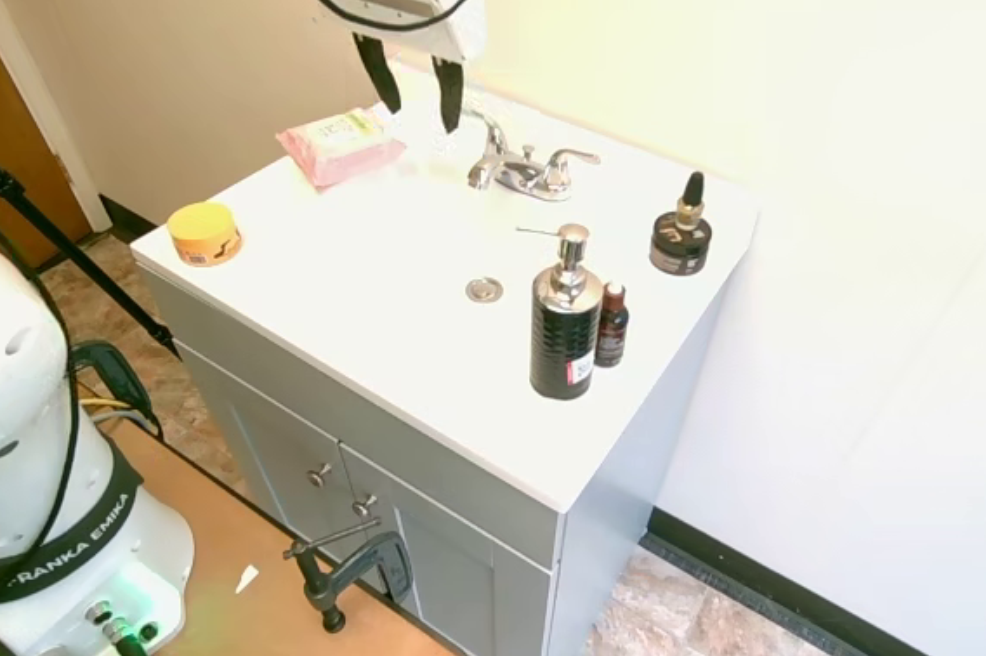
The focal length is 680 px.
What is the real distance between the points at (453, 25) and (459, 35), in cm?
1.0
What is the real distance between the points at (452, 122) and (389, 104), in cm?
8.9
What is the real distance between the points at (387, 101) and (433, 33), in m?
0.146
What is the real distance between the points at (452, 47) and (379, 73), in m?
0.139
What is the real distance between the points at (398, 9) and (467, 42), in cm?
7.9
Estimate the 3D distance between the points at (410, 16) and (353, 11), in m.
0.082
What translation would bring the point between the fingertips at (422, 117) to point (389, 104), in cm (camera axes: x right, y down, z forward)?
-3.8, -1.5, 0.6
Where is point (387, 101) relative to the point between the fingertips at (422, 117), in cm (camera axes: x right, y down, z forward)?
-3.9, -1.8, 0.1
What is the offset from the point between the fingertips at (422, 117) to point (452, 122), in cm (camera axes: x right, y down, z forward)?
3.7, 1.5, -3.2
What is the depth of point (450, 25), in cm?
60.9
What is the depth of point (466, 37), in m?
0.621
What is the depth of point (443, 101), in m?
0.703
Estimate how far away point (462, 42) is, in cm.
62.1
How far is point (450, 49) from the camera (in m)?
0.635
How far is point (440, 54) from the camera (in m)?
0.659
